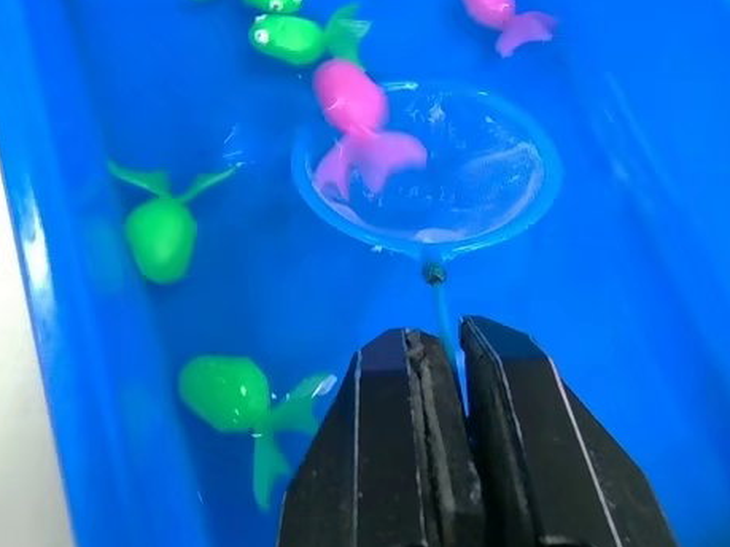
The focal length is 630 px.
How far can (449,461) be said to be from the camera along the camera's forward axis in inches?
2.54

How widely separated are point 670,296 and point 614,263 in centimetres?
2.0

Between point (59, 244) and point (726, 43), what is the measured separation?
0.174 m

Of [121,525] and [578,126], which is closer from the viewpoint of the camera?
[121,525]

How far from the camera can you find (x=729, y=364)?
18.2 centimetres

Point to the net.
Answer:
(428, 167)

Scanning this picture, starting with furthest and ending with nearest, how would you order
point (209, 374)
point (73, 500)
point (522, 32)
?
1. point (522, 32)
2. point (209, 374)
3. point (73, 500)

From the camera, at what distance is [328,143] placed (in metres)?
0.187

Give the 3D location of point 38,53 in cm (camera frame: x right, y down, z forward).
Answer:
(-7.0, -4.7, 13.9)

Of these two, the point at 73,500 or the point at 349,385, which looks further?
the point at 73,500

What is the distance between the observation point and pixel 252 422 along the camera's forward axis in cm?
15.7

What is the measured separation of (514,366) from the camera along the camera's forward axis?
0.072 metres

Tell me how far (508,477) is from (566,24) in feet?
0.667

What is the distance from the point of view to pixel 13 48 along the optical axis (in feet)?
0.431

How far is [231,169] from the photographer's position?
18.7cm

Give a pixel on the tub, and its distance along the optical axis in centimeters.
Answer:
(70, 323), 10.9 centimeters

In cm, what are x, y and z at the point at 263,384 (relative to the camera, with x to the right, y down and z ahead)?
(-2.6, 2.8, 16.1)

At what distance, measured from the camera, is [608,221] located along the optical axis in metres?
0.201

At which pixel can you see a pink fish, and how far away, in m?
(350,120), 0.186 m

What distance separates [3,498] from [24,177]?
93 millimetres
